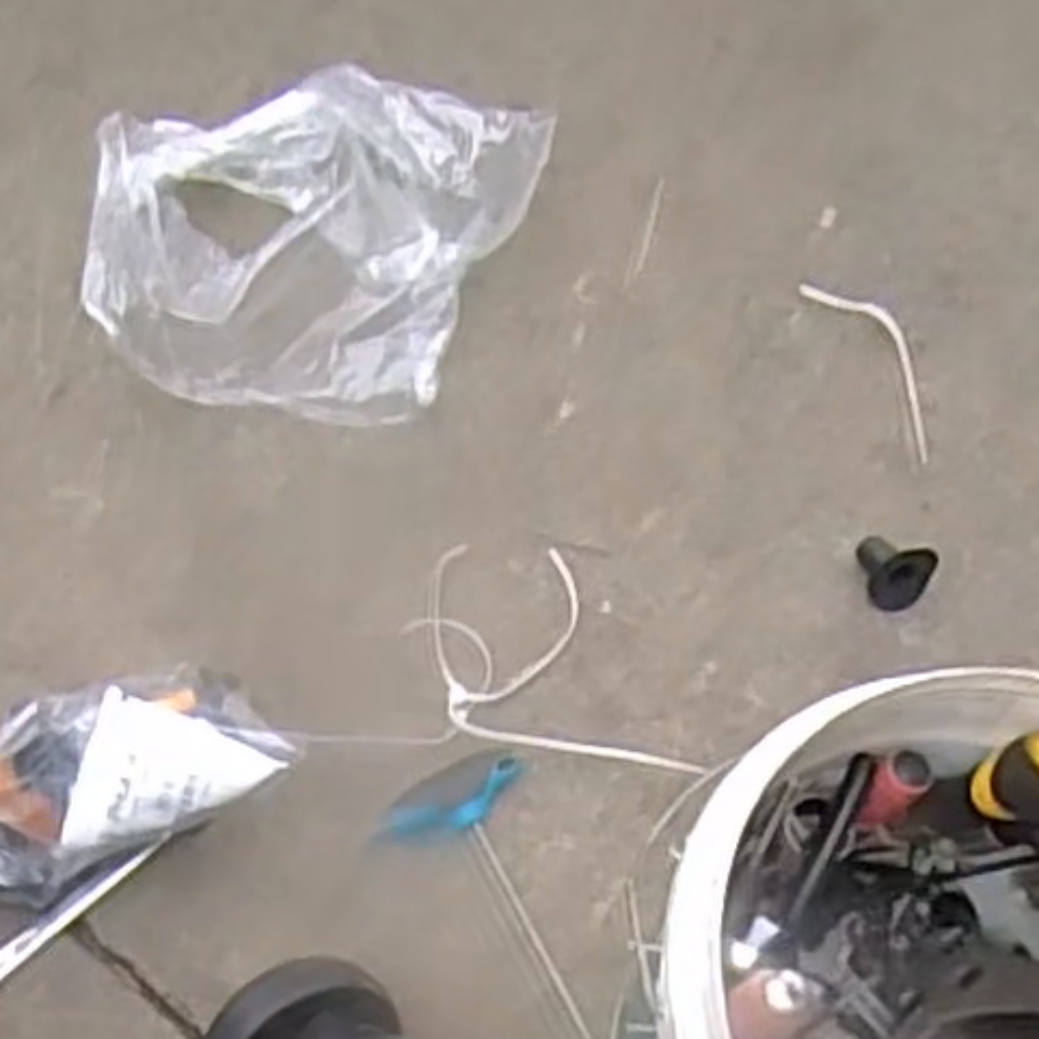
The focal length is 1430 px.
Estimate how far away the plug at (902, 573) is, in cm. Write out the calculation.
Endpoints: (857, 562), (939, 562)
Physical size ≈ 5.1 cm
Apparent size = 939 − 857 = 82 px
Depth = focal length × physical size ÷ apparent size = 1430 × 5.1 ÷ 82 = 88.9 cm
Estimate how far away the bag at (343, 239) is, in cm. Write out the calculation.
Endpoints: (90, 210), (528, 210)
Physical size ≈ 29.0 cm
Apparent size = 528 − 90 = 438 px
Depth = focal length × physical size ÷ apparent size = 1430 × 29.0 ÷ 438 = 94.7 cm
